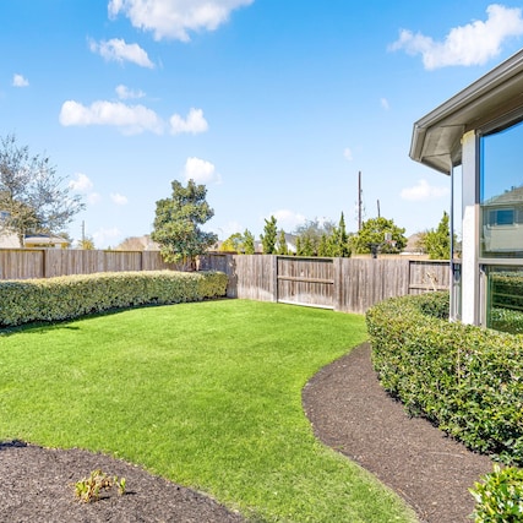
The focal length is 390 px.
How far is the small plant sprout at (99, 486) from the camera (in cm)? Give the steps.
Endpoints: (73, 490), (125, 479)
True size ≈ 34.5 cm
Size in the image = √((125 − 73)² + (490 − 479)²) = 53 px
Distance = focal length × true size / size in the image = 390 × 34.5 / 53 = 253.9 cm
